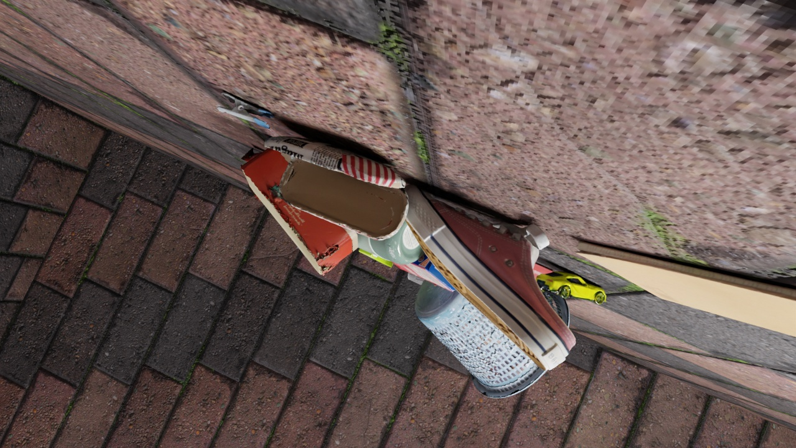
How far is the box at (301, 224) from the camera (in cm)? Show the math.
Edge pixels: (249, 151), (341, 260)
Real span ≈ 18.6 cm
Span in pixels = √((341 - 249)² + (260 - 151)²) = 143 px
Focal length ≈ 570 px
Distance = focal length × real span / span in pixels = 570 × 18.6 / 143 = 74.1 cm
